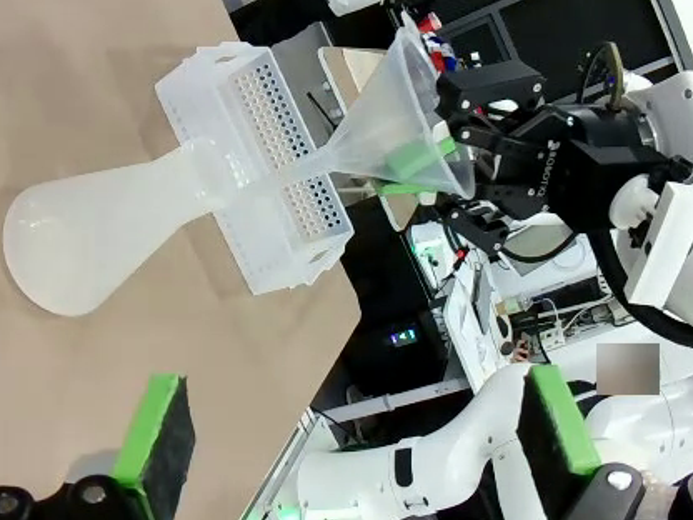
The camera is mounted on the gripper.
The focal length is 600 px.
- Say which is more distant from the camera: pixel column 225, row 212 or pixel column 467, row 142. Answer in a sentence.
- As for pixel column 225, row 212 and pixel column 467, row 142, the farther away is pixel column 225, row 212.
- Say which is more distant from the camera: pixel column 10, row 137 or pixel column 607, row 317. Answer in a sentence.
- As for pixel column 10, row 137 and pixel column 607, row 317, the farther away is pixel column 607, row 317.
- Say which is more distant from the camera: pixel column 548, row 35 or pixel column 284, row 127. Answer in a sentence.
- As for pixel column 548, row 35 and pixel column 284, row 127, the farther away is pixel column 548, row 35.
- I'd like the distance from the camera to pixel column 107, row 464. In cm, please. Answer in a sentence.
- The distance between the lens and pixel column 107, row 464 is 41.0 cm.
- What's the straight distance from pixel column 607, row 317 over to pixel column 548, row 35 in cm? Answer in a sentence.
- The estimated distance from pixel column 548, row 35 to pixel column 607, row 317 is 229.1 cm.
